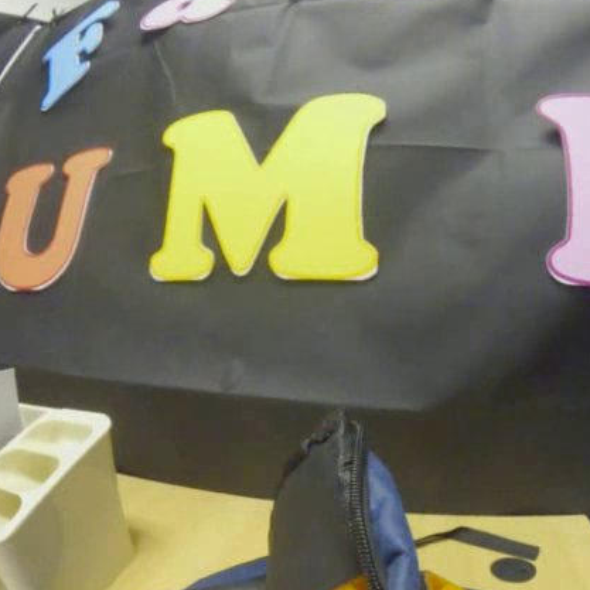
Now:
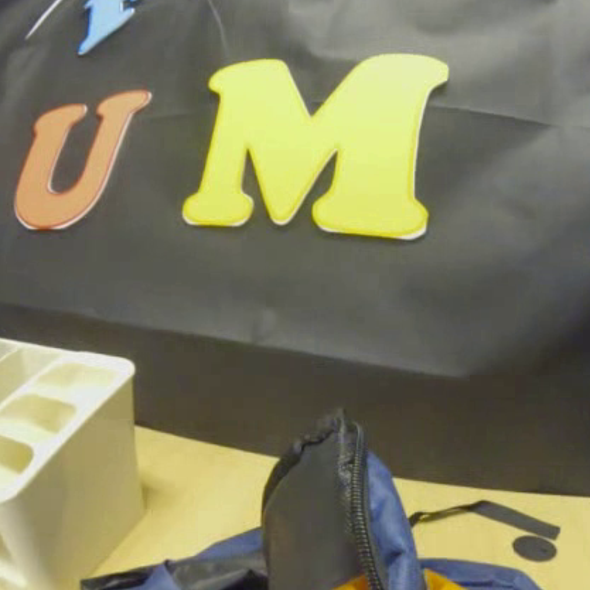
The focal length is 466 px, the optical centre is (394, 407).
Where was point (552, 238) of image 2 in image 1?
[500, 264]
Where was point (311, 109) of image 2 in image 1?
[259, 158]
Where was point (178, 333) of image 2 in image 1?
[154, 386]
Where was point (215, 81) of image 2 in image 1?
[169, 136]
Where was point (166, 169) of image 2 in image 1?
[131, 226]
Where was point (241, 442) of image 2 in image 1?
[220, 485]
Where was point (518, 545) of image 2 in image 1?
[496, 567]
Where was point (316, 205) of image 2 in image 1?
[272, 254]
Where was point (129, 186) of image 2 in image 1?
[98, 245]
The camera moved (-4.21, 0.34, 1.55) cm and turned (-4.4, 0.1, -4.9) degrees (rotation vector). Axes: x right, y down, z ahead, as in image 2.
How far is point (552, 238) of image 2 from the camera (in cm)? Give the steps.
Same point in image 1: (500, 264)
Lens distortion: too large to triangulate
Depth ≈ 49.2 cm
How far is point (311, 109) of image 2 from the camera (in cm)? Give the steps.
Same point in image 1: (259, 158)
Lens distortion: too large to triangulate
Depth ≈ 48.9 cm
